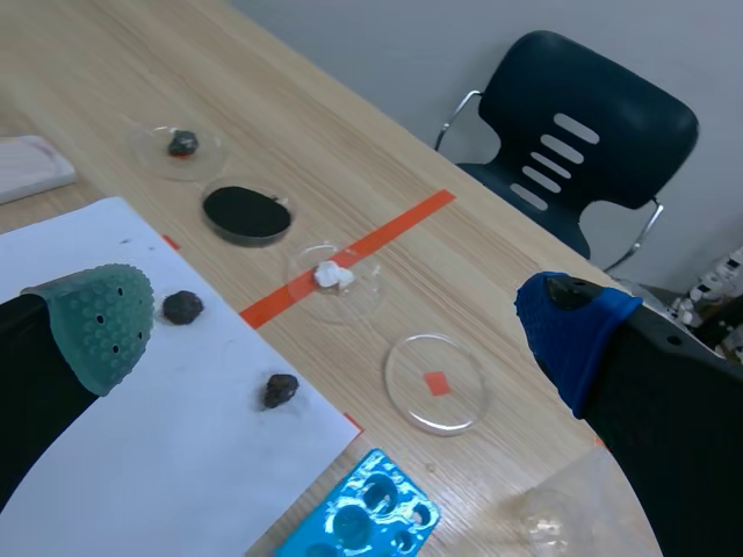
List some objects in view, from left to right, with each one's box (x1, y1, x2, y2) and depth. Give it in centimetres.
1. white paper sheet: [0, 198, 358, 557], 28.4 cm
2. clear petri dish: [130, 124, 226, 181], 46.2 cm
3. dark rock: [163, 290, 204, 325], 33.5 cm
4. dark rock: [167, 130, 200, 157], 46.1 cm
5. clear petri dish: [202, 176, 296, 247], 43.3 cm
6. black powder: [203, 186, 291, 245], 43.1 cm
7. dark rock: [264, 374, 298, 408], 31.4 cm
8. blue test tube rack: [276, 449, 440, 557], 23.0 cm
9. clear petri dish: [288, 241, 383, 324], 41.2 cm
10. white chunk: [313, 261, 355, 289], 40.4 cm
11. clear petri dish: [384, 333, 490, 436], 37.6 cm
12. dark green chair: [434, 31, 699, 272], 103.2 cm

